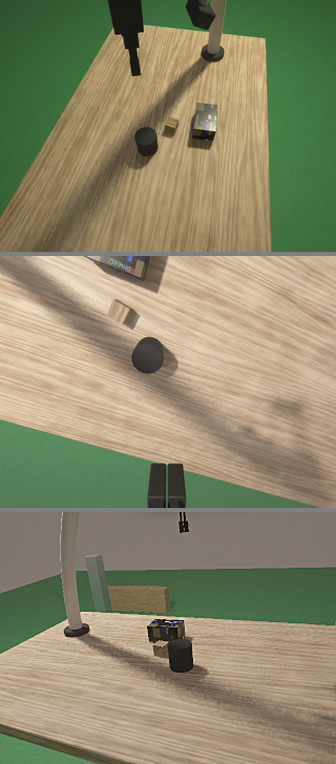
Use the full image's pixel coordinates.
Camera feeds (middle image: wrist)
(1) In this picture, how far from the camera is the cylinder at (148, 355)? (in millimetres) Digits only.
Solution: 354
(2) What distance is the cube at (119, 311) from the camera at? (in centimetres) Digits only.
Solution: 35.1
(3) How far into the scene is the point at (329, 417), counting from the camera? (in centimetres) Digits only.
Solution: 50.6
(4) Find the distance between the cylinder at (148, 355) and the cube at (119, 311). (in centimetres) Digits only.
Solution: 10.0
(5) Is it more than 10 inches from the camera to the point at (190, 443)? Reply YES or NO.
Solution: YES
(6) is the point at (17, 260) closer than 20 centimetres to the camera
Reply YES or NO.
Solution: NO
